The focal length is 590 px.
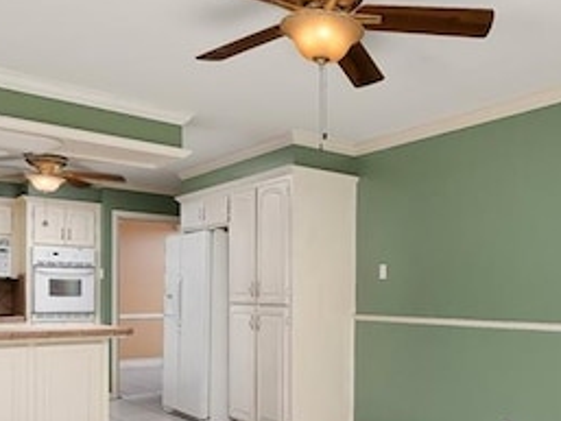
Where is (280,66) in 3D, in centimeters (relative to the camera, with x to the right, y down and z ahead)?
(4, -79, 360)

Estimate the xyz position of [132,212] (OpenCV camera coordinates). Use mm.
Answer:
(-1686, 93, 7587)

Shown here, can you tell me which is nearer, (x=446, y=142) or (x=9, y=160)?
(x=446, y=142)

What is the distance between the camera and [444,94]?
151 inches

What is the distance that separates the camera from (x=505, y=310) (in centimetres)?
364

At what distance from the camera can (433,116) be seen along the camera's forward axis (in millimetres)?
4294

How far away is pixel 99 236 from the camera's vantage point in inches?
288

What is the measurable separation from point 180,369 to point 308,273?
195 cm

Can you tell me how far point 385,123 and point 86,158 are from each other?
213cm

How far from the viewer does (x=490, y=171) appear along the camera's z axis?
12.8ft

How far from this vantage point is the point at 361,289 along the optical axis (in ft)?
16.3

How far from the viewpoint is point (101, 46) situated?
138 inches

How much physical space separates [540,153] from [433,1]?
142cm

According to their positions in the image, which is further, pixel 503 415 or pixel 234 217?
pixel 234 217

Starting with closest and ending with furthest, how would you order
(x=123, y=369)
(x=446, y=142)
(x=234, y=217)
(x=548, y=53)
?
1. (x=548, y=53)
2. (x=446, y=142)
3. (x=234, y=217)
4. (x=123, y=369)

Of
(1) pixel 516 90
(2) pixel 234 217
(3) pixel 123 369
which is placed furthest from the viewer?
(3) pixel 123 369

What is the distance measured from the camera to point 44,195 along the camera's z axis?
711cm

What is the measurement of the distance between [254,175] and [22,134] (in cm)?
180

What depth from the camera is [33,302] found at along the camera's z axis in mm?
6748

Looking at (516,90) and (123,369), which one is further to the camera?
(123,369)

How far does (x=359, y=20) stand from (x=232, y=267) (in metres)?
3.43

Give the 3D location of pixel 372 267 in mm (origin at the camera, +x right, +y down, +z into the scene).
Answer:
(783, 482, 4872)

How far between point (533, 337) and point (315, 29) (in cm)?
231
